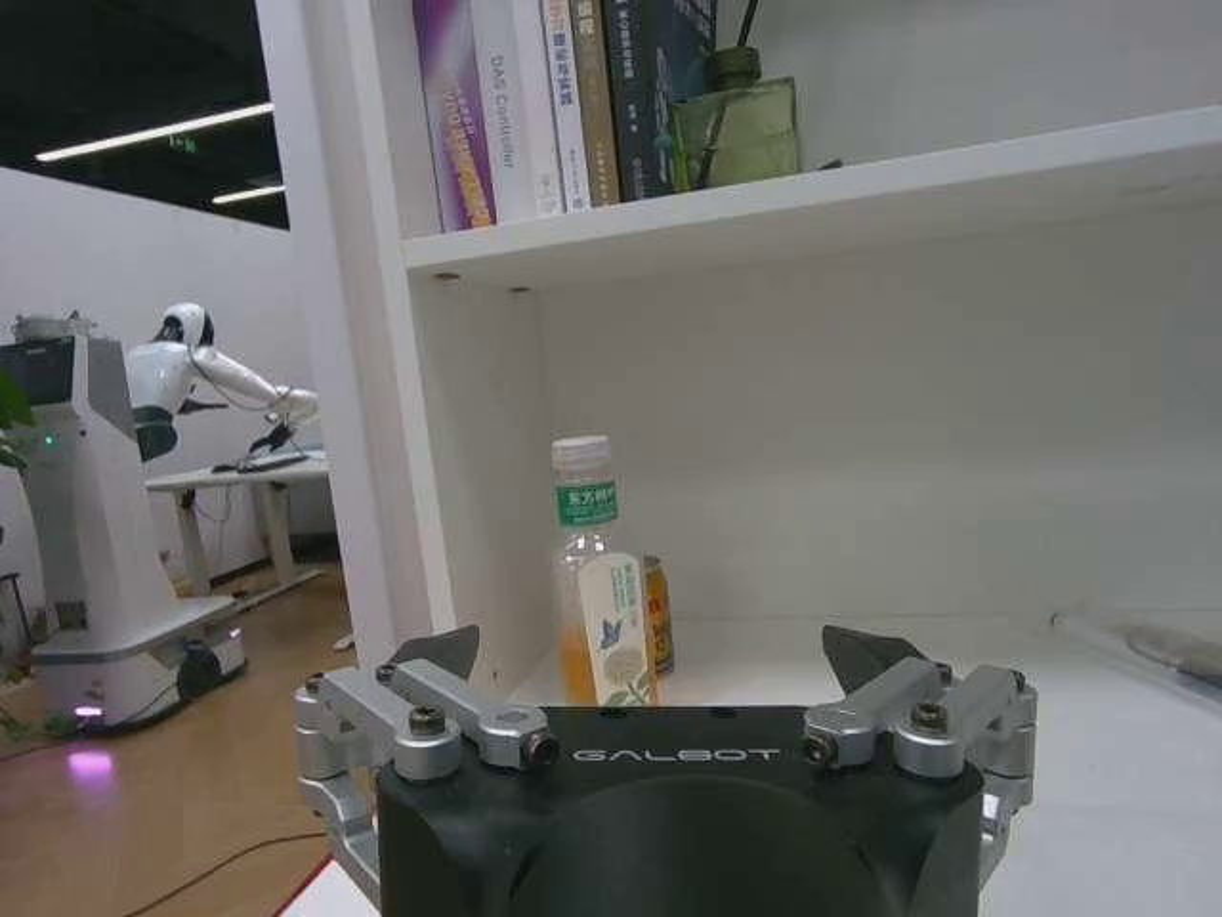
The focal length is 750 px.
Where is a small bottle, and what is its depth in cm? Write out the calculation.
Pixel: (604, 629)
Opposite edges: (554, 578), (639, 567)
Apparent size = √((639 − 554)² + (578 − 567)²) = 86 px
Actual size ≈ 5.8 cm
Depth = focal length × actual size ÷ apparent size = 750 × 5.8 ÷ 86 = 50.6 cm
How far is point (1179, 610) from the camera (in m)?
0.616
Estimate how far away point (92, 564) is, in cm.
237.9
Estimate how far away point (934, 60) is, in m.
0.604
